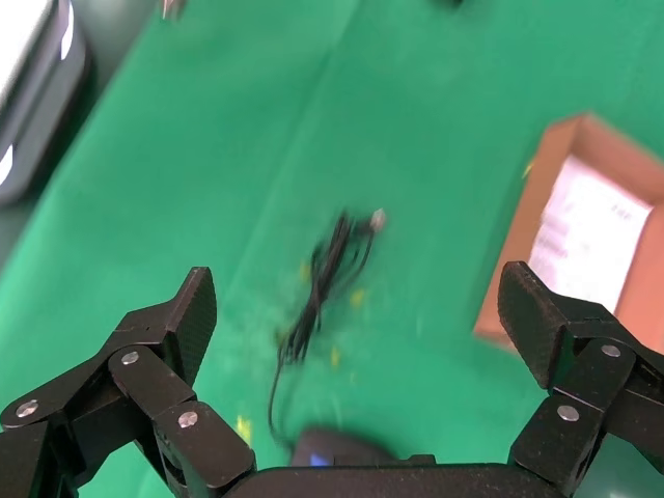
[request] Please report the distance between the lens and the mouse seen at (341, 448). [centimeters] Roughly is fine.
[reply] 40 cm
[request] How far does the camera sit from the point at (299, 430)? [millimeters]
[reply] 398 mm
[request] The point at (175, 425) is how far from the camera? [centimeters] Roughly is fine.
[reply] 8 cm
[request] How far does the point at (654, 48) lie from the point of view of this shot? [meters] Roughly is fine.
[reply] 0.56 m
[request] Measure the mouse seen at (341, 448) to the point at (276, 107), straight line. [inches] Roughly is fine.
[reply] 12 in
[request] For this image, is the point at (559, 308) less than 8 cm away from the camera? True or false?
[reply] false
